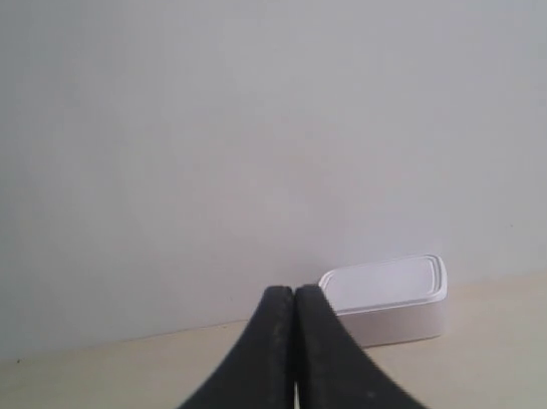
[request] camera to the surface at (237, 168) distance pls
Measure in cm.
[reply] 72.7cm
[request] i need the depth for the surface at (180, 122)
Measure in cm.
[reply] 71.9cm
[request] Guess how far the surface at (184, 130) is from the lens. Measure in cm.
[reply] 72.3cm
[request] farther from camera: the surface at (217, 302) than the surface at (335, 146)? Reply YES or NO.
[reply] YES
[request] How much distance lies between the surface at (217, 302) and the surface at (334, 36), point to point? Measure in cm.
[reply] 46.0cm
